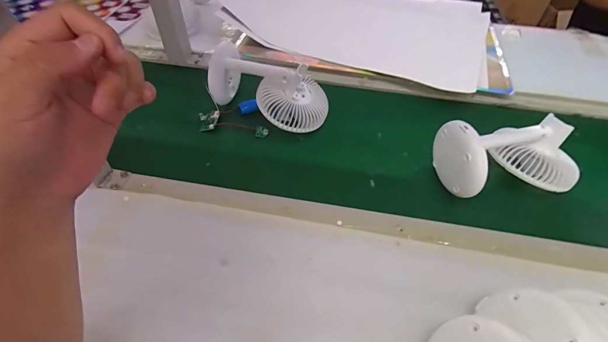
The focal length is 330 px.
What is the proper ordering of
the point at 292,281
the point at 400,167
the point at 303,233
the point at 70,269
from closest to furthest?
the point at 70,269 → the point at 292,281 → the point at 303,233 → the point at 400,167

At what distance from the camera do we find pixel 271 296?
1.302 ft

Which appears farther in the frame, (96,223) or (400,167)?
(400,167)

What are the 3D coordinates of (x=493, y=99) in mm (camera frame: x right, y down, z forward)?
(367, -138, 645)

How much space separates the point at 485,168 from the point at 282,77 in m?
0.339

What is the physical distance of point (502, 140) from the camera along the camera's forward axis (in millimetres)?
471

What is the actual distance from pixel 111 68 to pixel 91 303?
0.298 meters

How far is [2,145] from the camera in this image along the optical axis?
0.175 m

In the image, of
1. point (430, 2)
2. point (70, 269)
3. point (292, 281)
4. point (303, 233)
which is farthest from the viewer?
point (430, 2)

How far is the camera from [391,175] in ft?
1.765

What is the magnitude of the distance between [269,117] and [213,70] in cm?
13.4

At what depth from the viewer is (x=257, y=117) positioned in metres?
0.644

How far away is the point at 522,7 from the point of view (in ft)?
5.556

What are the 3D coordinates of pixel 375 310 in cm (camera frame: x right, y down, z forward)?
(8.3, 16.1, 38.6)

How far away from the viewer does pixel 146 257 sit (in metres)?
0.422

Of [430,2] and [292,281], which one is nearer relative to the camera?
[292,281]

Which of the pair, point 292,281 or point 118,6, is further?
point 118,6

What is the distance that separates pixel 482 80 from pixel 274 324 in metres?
0.609

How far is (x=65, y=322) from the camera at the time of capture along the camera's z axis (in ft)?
0.833

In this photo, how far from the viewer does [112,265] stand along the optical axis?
411 mm

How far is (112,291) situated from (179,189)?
0.170m

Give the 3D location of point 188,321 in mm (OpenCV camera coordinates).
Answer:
(-130, 170, 376)

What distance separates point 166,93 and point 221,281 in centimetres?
45.1
